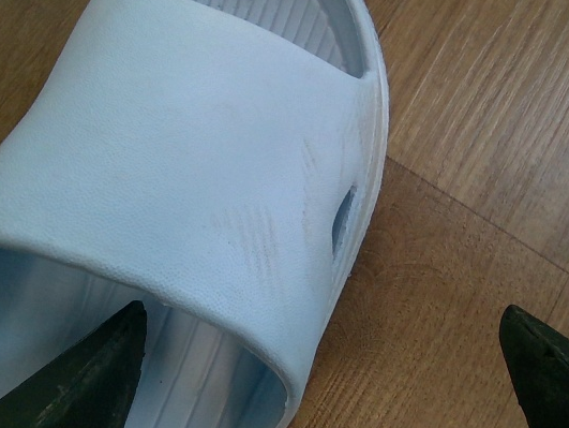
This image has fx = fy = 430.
The camera is separated from the point at [313, 201] by 98 millimeters.
The camera is separated from the point at [549, 334] by 85 millimeters.
In the comparison between the point at [196, 21] and the point at [404, 416], the closer to the camera is the point at [196, 21].
The direct distance between the point at [404, 416] and the point at [236, 215] works out to 100 millimeters.
